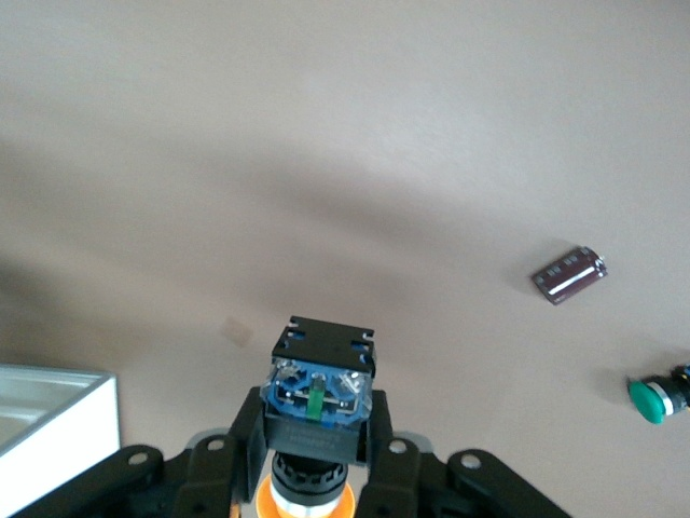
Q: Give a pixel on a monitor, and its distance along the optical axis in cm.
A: not in frame
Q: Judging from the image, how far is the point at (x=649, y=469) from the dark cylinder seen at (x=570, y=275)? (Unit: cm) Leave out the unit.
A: 23
